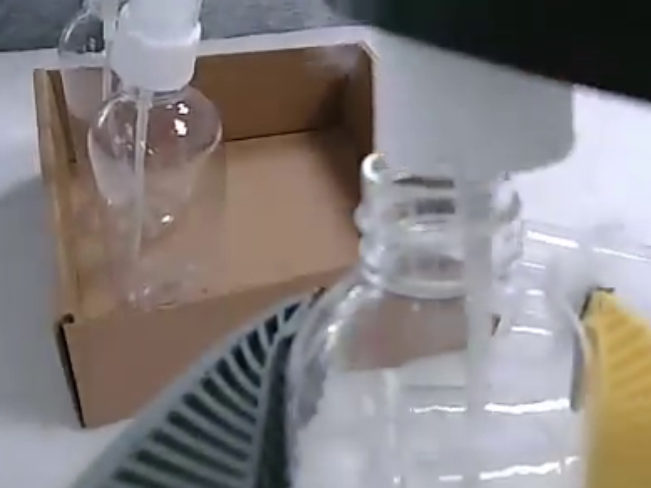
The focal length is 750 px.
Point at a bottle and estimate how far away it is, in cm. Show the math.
Pixel: (156, 161)
Opposite edges: (94, 121), (217, 115)
Apparent span = √((217 − 94)² + (121 − 115)²) = 123 px
True span ≈ 3.6 cm
Depth = focal length × true span ÷ apparent span = 750 × 3.6 ÷ 123 = 22.0 cm
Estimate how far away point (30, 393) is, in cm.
25.7
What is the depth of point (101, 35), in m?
0.270
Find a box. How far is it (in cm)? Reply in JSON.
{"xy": [298, 111], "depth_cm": 39.4}
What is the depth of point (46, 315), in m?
0.286
